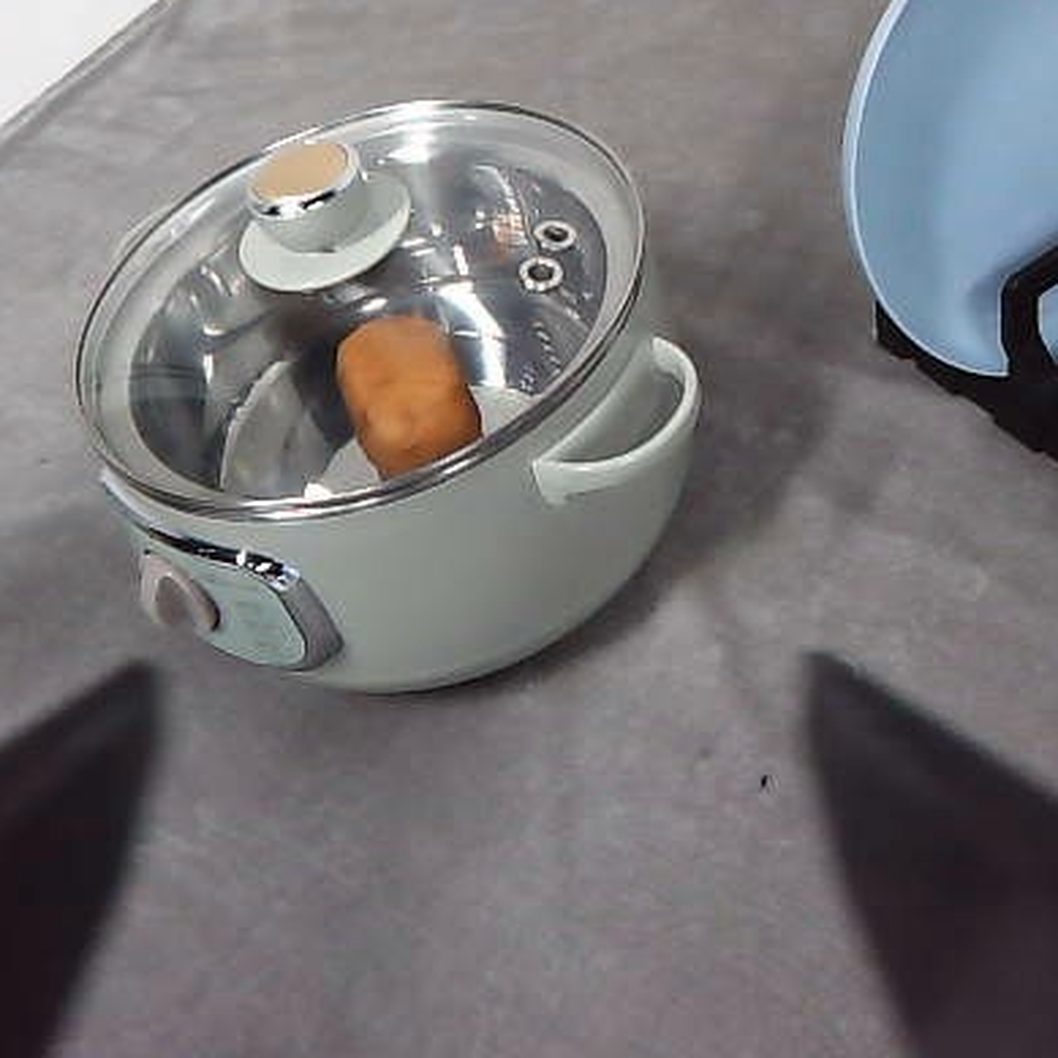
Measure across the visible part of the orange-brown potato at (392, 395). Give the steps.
Real size ≈ 5.0 cm
Edge pixels: (350, 412), (461, 368)
Apparent size = √((461 − 350)² + (412 − 368)²) = 119 px
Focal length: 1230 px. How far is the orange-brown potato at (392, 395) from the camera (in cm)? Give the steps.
Depth = focal length × real size ÷ apparent size = 1230 × 5.0 ÷ 119 = 51.7 cm
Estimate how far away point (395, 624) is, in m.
0.455
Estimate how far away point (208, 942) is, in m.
0.468
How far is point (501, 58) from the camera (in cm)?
86.3
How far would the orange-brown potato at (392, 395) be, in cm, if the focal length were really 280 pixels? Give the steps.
Depth = focal length × real size ÷ apparent size = 280 × 5.0 ÷ 119 = 11.8 cm
